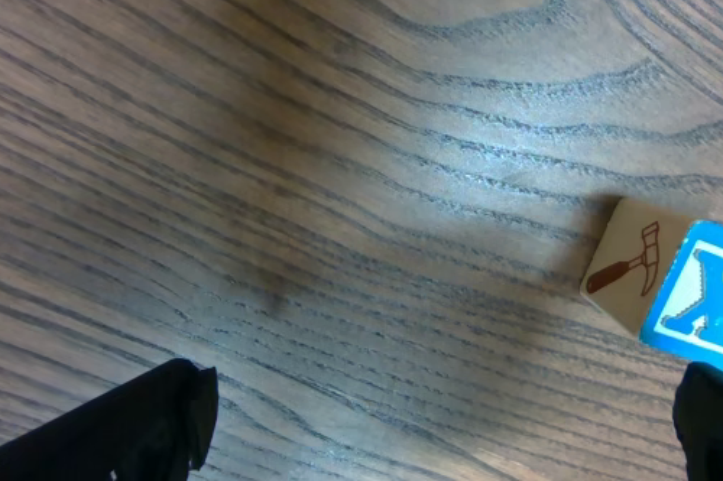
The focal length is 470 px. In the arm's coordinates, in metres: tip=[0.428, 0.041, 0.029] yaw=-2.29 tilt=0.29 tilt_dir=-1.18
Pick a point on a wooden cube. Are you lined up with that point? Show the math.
Wooden cube: pixel (689, 280)
Where the gripper would land: (407, 318)
Offset right in the picture ≈ 0.060 m
Offset up in the picture ≈ 0.019 m
Picture right, in the arm's axes = (cos(yaw), sin(yaw)) = (cos(-2.29), sin(-2.29)) = (-0.659, -0.752)
Picture up, in the arm's axes = (-sin(yaw), cos(yaw)) = (0.752, -0.659)
Move = offset right * picture right + offset up * picture up = 0.060 * (-0.659, -0.752) + 0.019 * (0.752, -0.659) = (-0.025, -0.058) m
Goal = tip + move = (0.428, 0.041) + (-0.025, -0.058) = (0.403, -0.017) m
Length of the move = sqrt((-0.025)^2 + (-0.058)^2) = 0.063 m
Lined up (within 0.02 m)? 0.063 >= 0.02, so no
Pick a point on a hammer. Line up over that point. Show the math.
Hammer: pixel (610, 273)
Where the gripper would land: (407, 318)
Offset right in the picture ≈ 0.052 m
Offset up in the picture ≈ 0.015 m
Picture right, in the arm's axes = (cos(yaw), sin(yaw)) = (cos(-2.29), sin(-2.29)) = (-0.659, -0.752)
Picture up, in the arm's axes = (-sin(yaw), cos(yaw)) = (0.752, -0.659)
Move = offset right * picture right + offset up * picture up = 0.052 * (-0.659, -0.752) + 0.015 * (0.752, -0.659) = (-0.023, -0.049) m
Goal = tip + move = (0.428, 0.041) + (-0.023, -0.049) = (0.405, -0.008) m
Length of the move = sqrt((-0.023)^2 + (-0.049)^2) = 0.054 m
Lined up before moving (within 0.02 m)? 0.054 >= 0.02, so no
